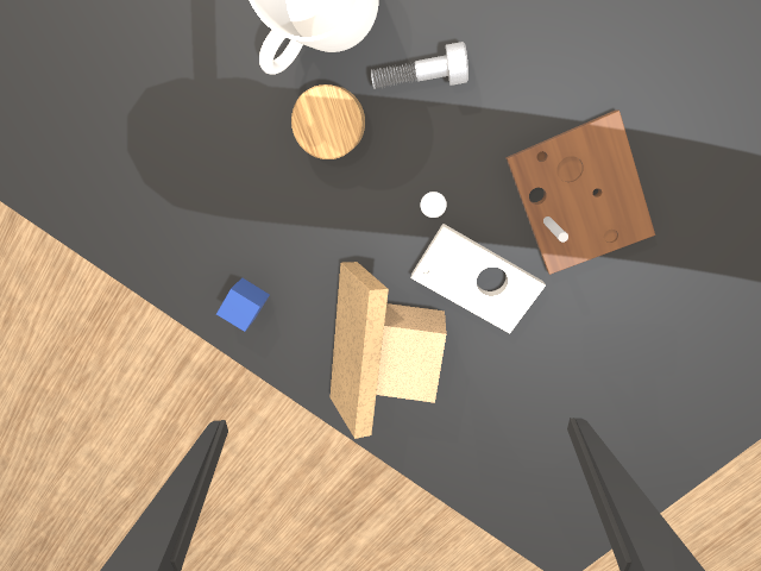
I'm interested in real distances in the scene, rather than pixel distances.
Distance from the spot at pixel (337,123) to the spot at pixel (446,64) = 99 mm
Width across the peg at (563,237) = 8 mm
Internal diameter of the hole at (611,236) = 12 mm
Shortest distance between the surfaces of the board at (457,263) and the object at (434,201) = 8 mm
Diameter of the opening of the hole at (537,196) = 15 mm
